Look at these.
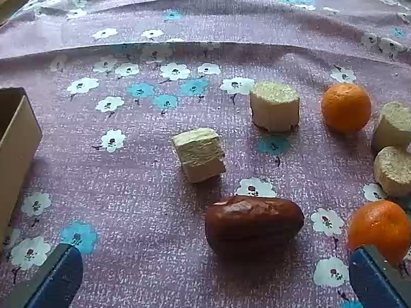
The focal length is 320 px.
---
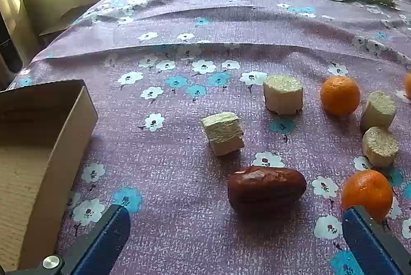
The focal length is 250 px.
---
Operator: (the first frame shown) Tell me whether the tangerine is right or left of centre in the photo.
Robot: right
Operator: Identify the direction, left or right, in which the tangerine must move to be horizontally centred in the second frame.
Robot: left
